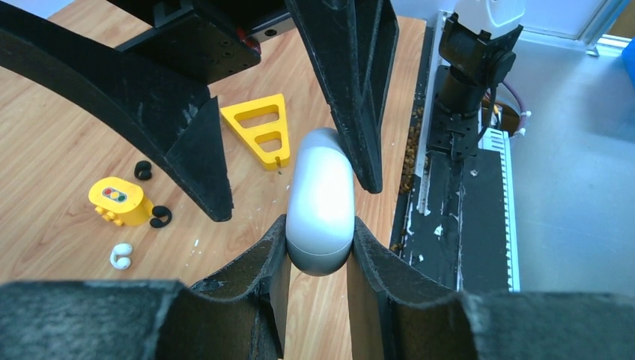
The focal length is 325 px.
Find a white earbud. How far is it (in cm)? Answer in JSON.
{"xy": [120, 256], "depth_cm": 34.7}
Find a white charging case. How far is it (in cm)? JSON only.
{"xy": [322, 187], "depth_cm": 11.8}
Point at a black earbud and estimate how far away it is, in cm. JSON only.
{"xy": [159, 217], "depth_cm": 37.7}
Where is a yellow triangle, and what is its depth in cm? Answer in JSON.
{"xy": [262, 135], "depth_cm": 44.4}
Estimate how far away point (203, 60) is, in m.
0.155
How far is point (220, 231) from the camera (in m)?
0.373
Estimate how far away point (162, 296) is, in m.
0.034
